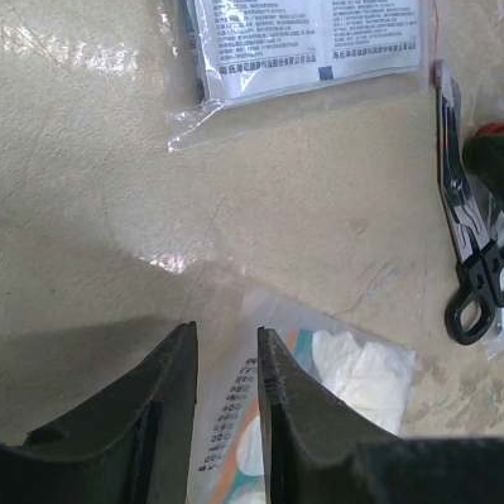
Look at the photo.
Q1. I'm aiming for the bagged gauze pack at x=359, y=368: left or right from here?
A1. right

